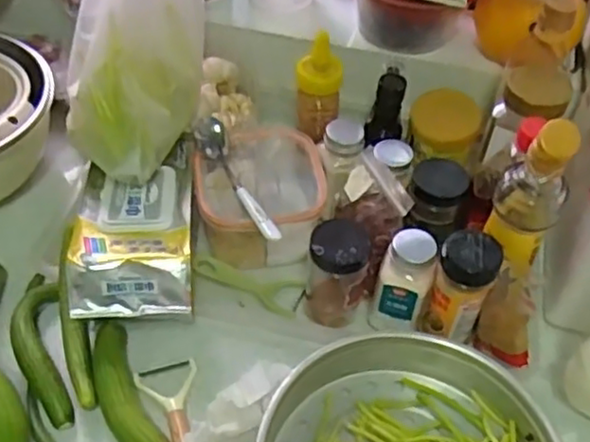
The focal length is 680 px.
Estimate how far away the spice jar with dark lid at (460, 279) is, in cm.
65.2
